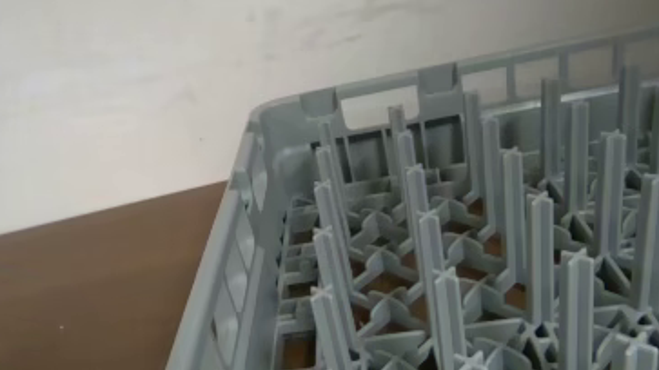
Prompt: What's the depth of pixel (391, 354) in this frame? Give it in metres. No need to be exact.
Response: 0.32 meters.

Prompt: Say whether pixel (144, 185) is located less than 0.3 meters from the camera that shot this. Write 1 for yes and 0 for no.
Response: 0

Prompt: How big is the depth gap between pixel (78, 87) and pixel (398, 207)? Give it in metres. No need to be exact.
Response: 0.11 meters behind.

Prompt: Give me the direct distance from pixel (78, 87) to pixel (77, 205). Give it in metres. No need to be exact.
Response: Just about 0.13 meters.

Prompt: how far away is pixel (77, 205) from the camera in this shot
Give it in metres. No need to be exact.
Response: 0.62 meters from the camera.

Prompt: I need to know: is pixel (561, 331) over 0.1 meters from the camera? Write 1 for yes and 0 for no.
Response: 1

